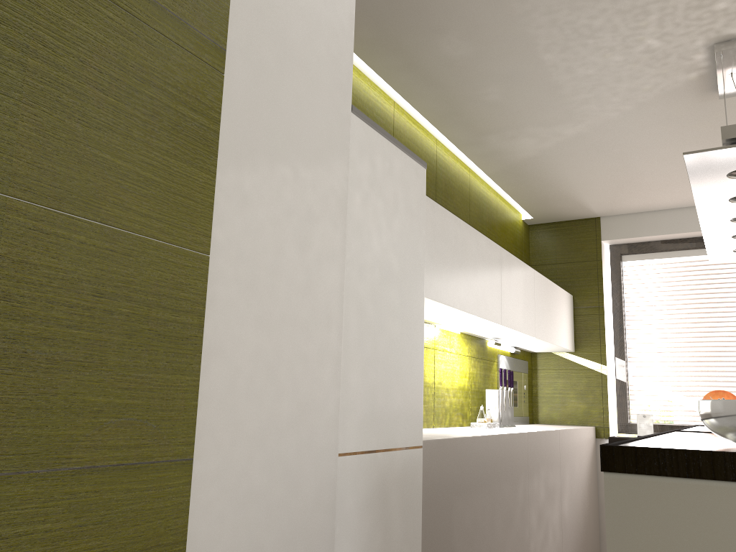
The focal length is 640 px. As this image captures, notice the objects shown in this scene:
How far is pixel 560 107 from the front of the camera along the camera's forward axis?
3.15 m

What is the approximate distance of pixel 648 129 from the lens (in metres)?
3.37

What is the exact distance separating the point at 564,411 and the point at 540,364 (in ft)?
1.28

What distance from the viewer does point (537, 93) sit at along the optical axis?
302 cm

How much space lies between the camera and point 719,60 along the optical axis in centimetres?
262

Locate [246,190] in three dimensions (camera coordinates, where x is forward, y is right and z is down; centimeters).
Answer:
(147, -28, -20)

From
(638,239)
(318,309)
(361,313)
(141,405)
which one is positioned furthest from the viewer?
(638,239)

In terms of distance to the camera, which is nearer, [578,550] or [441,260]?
[441,260]

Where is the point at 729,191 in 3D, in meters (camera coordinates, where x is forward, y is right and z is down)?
(2.28, 1.30, -0.30)

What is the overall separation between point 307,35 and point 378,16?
32.7 inches

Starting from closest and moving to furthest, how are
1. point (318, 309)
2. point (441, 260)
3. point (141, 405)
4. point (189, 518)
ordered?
point (141, 405), point (189, 518), point (318, 309), point (441, 260)

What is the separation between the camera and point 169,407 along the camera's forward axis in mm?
1220

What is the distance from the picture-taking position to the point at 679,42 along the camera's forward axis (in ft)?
8.42

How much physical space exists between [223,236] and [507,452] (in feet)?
6.65

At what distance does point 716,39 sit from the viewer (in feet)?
8.34

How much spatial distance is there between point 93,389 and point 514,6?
2.03 metres

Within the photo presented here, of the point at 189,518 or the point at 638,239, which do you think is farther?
the point at 638,239

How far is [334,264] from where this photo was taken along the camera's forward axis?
1765 millimetres

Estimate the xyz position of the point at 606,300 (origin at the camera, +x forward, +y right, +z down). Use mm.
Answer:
(4916, 1843, 191)

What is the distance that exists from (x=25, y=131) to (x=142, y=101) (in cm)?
26

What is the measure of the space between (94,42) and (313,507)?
115 centimetres

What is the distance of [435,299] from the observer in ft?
8.77

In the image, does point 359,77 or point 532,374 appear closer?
point 359,77
